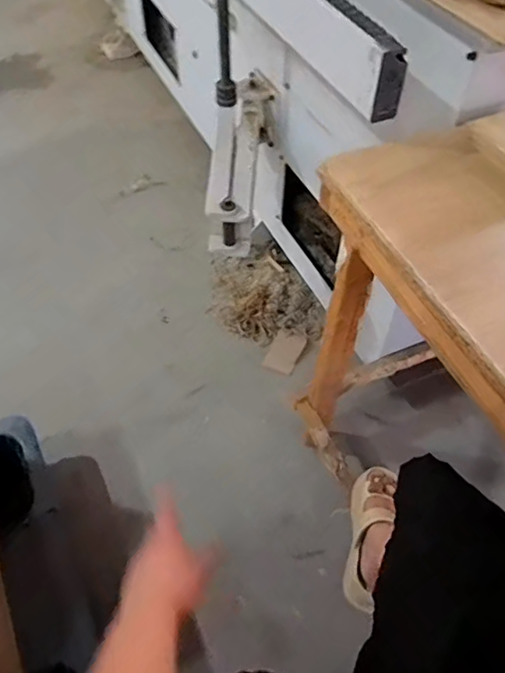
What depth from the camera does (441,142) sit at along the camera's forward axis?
720 millimetres

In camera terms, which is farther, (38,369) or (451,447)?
(38,369)

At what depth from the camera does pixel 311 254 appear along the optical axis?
150.7cm

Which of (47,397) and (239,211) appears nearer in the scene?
(239,211)

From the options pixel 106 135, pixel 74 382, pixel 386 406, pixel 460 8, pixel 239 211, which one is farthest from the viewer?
pixel 106 135

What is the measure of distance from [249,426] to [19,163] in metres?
1.18

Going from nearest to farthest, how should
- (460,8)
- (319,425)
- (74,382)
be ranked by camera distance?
1. (460,8)
2. (319,425)
3. (74,382)

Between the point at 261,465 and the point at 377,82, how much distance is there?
2.782ft

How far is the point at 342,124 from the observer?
1083 millimetres

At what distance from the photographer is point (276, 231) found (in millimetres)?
1514

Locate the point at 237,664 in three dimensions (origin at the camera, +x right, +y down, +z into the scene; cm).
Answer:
(-2.7, 58.4, 96.6)

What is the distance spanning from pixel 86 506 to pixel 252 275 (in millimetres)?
808

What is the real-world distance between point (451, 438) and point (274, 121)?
2.793ft

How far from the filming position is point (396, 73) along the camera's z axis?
65.9cm

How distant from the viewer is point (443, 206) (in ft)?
2.14

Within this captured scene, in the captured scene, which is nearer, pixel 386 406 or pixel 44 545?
pixel 44 545

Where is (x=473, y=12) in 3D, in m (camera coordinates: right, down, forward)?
(0.281, -0.412, 0.681)

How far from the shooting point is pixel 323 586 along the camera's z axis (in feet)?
3.54

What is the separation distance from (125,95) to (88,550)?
2098 mm

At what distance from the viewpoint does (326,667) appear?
972mm

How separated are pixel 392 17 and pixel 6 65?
202.4 cm

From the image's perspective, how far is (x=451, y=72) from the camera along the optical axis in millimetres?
738

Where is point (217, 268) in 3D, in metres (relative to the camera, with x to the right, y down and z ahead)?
(-0.105, -0.203, 1.626)
